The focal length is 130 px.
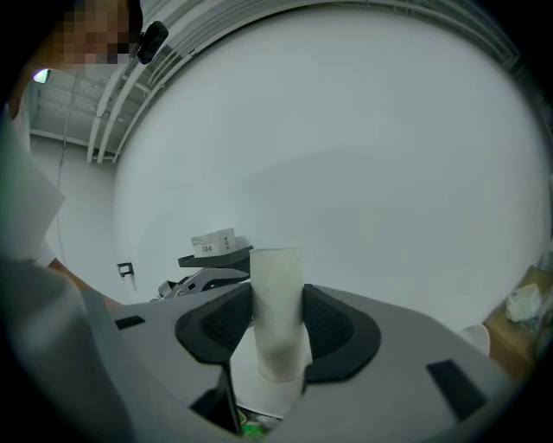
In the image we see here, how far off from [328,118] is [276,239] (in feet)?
0.958

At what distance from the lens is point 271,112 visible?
0.278 m

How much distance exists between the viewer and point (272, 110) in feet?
0.910

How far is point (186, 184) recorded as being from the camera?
0.379 meters

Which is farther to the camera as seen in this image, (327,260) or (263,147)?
(263,147)

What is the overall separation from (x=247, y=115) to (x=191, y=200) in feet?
0.998

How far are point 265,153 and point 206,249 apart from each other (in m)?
0.257

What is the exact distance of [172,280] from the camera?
42.2 cm

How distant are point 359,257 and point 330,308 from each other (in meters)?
0.199

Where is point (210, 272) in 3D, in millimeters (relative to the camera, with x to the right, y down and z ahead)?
(-103, 80, 181)

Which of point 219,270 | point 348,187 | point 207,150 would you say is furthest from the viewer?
point 207,150

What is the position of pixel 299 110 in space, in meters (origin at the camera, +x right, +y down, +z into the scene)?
(0.054, -0.263, 0.255)

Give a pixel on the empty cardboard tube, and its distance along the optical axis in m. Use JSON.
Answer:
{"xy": [276, 312], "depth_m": 0.094}

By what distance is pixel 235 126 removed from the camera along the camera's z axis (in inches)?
12.36

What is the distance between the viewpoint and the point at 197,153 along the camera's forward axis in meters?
0.364

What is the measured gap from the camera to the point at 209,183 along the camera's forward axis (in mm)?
341

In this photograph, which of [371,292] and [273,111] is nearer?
[371,292]

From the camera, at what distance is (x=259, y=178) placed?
28.8cm
